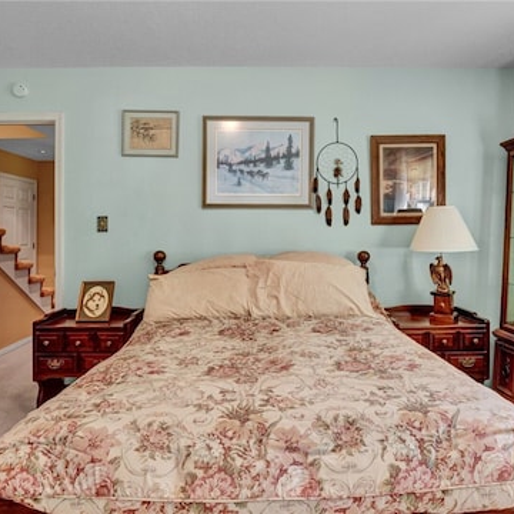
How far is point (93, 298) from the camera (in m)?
2.85
